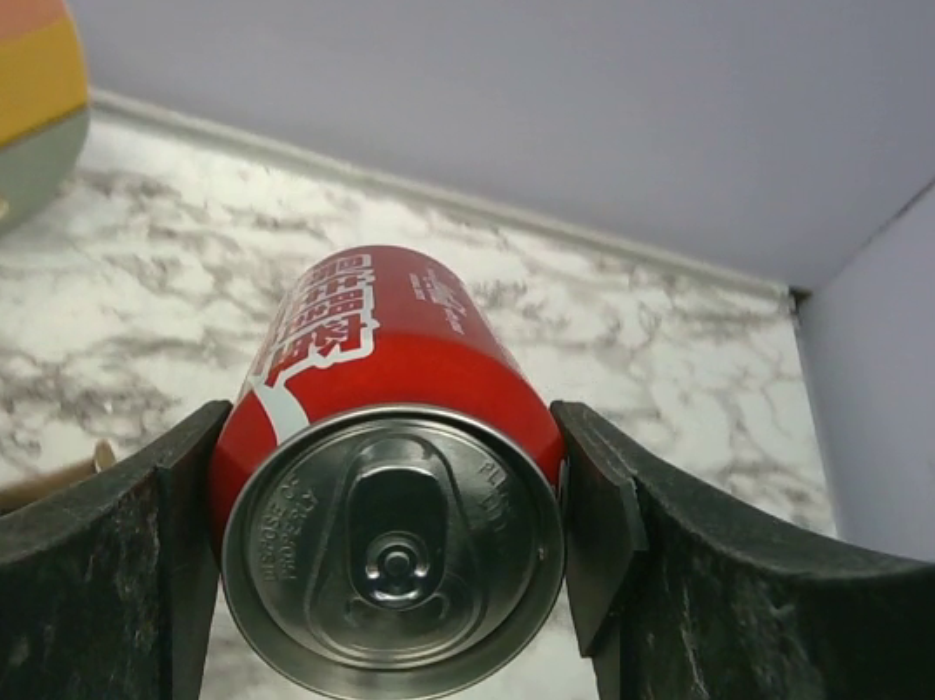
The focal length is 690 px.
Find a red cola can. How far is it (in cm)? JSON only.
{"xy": [368, 484], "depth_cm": 9.7}
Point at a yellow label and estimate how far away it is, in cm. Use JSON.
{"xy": [25, 82], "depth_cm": 51.1}
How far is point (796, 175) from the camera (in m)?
0.684
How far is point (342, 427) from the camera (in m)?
0.110
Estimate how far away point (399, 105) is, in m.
0.681
